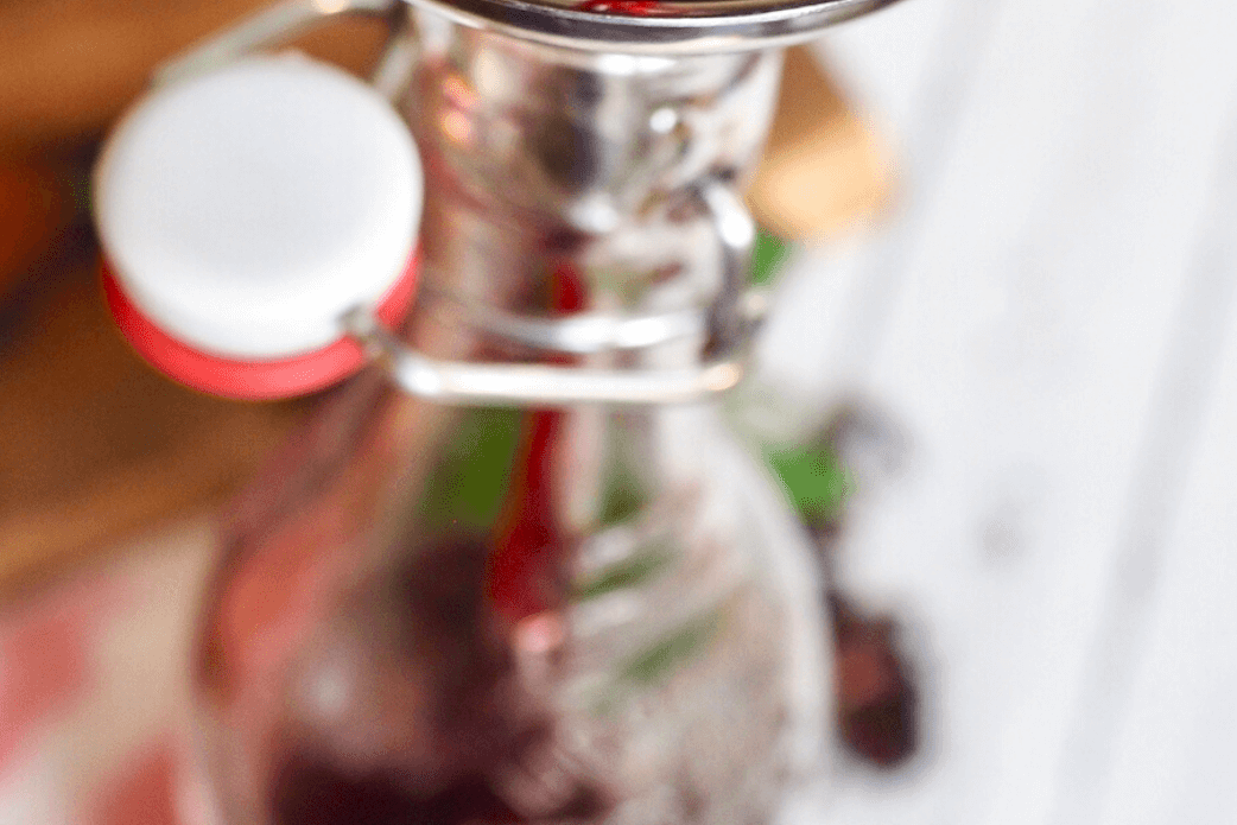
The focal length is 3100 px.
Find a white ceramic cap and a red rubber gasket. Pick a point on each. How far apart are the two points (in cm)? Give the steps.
White ceramic cap: pixel (260, 204), depth ≈ 26.8 cm
Red rubber gasket: pixel (251, 372), depth ≈ 26.9 cm
Gap across the image ≈ 1.4 cm
Depth gap = 26.9 − 26.8 = 0.1 cm
Distance = √(gap across the image² + depth gap²) = √(1.4² + 0.1²) = 1.4 cm
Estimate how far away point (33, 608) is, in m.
0.402
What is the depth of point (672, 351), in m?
0.289
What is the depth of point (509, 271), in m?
0.279
